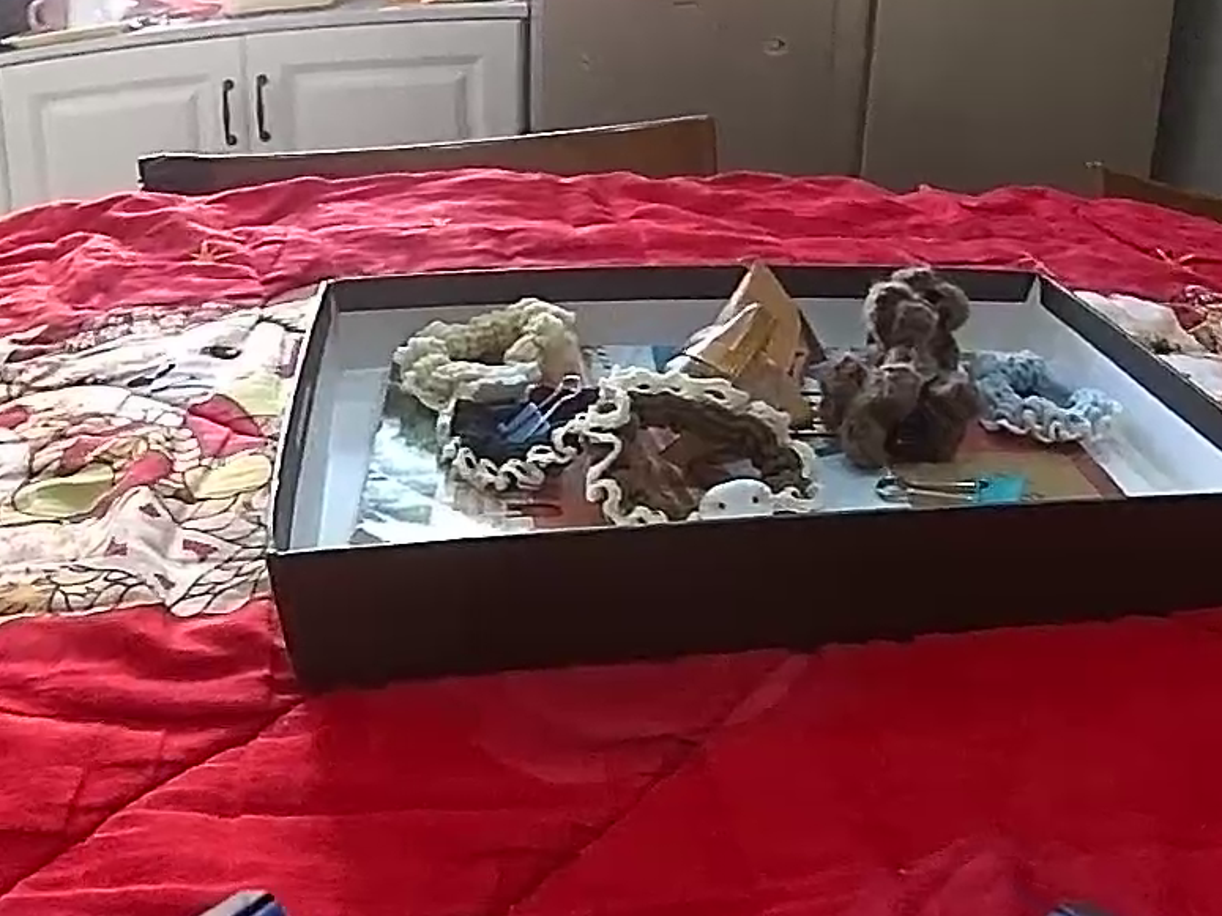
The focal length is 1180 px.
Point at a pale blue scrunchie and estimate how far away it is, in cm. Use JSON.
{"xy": [1027, 399], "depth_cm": 42.5}
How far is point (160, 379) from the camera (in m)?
0.46
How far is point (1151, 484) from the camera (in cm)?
40.0
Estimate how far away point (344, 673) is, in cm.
29.7
